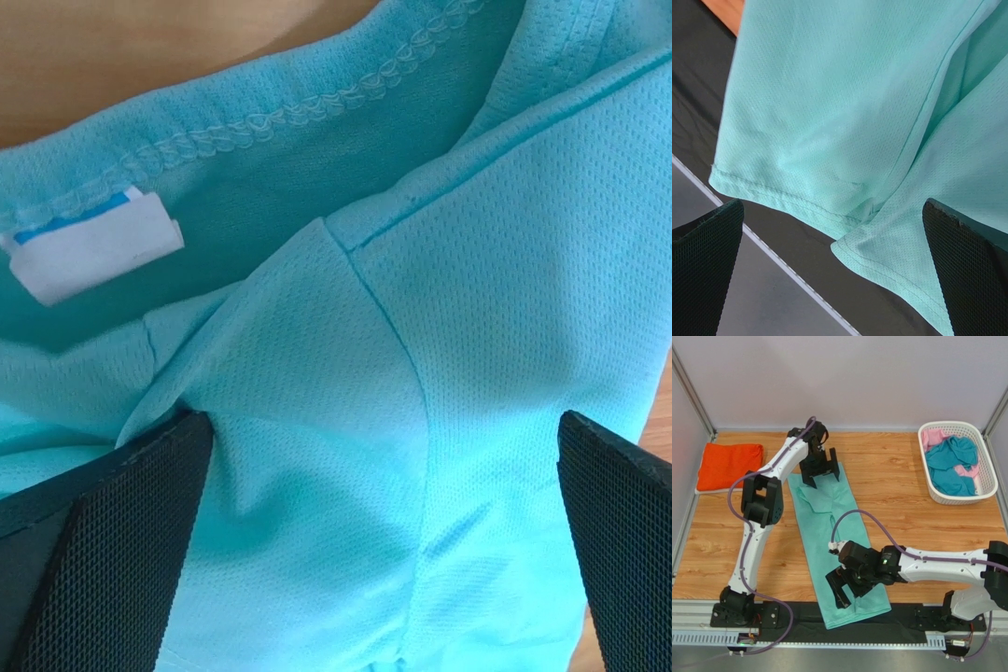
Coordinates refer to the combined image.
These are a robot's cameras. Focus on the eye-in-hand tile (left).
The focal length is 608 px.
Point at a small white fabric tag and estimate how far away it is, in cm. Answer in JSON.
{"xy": [91, 246], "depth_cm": 11.0}
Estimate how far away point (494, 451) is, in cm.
15.7
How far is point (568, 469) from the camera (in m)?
0.137
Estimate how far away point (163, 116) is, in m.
0.101
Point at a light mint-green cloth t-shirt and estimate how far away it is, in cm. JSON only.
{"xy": [510, 239], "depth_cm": 12.4}
